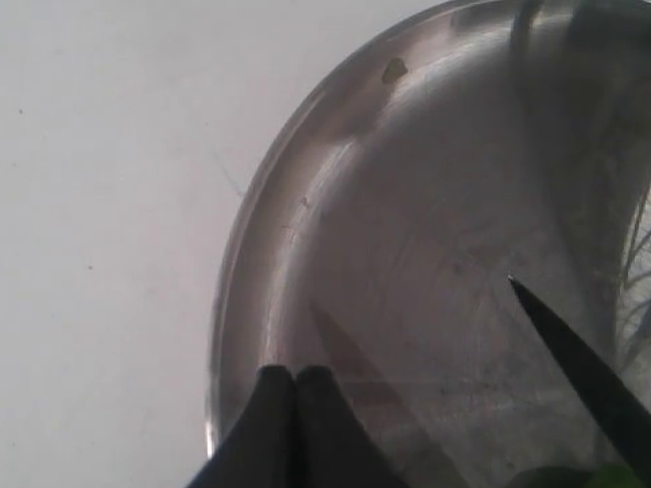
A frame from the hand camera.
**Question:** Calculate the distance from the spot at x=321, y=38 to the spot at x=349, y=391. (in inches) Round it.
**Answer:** About 5 inches, straight-line.

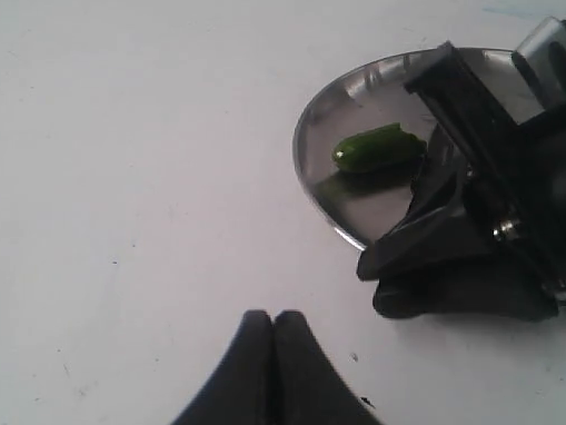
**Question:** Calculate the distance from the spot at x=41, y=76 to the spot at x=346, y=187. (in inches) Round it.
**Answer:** About 12 inches, straight-line.

